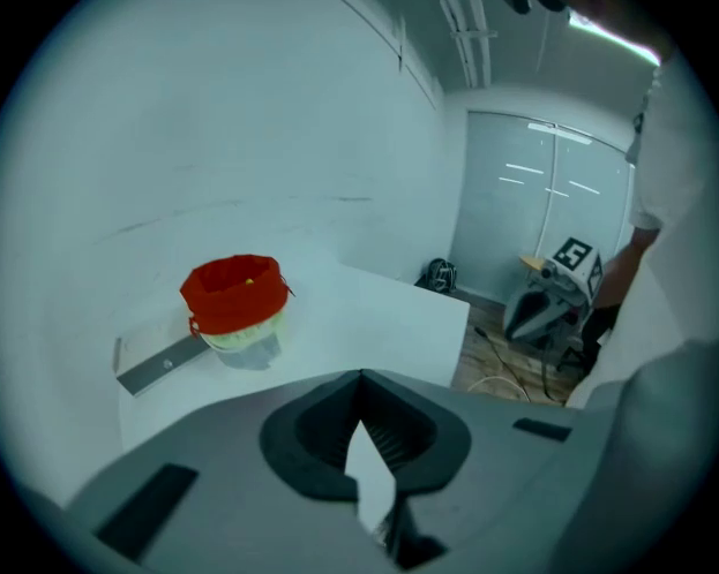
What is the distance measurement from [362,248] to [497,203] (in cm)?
193.3

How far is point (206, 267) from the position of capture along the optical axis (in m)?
0.288

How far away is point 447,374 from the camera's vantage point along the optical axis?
0.316m

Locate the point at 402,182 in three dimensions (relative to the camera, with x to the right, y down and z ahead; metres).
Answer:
(0.300, -0.733, 1.098)

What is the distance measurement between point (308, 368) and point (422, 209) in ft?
5.517

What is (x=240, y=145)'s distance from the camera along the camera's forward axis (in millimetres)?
332

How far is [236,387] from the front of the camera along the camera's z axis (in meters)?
0.258

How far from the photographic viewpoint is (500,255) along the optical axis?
1.858 m

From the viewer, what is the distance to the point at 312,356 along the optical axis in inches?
13.64

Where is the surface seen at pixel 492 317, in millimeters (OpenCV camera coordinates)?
(1572, 363, 1767)

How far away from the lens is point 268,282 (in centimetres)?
27.0

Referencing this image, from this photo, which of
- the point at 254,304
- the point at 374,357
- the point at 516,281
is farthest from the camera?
the point at 516,281

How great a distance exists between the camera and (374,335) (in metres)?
0.412

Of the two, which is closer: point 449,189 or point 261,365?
point 261,365

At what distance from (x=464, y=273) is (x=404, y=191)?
1.639 metres

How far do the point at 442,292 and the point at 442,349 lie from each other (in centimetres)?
200.0

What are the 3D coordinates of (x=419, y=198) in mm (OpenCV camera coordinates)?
(537, -790, 1417)

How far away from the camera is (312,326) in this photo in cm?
43.1

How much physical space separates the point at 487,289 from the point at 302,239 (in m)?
2.492

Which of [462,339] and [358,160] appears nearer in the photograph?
[462,339]

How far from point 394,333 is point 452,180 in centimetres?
227.9

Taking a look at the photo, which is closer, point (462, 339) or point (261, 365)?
point (261, 365)

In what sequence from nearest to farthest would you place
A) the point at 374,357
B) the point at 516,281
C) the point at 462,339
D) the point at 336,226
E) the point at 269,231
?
the point at 374,357, the point at 462,339, the point at 269,231, the point at 336,226, the point at 516,281
